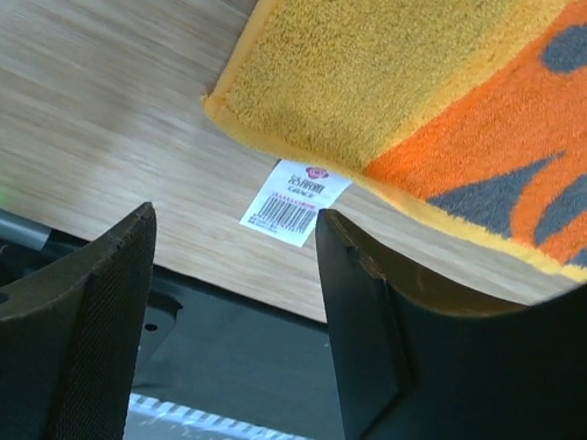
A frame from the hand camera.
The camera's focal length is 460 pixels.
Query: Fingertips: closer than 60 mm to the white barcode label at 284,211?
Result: yes
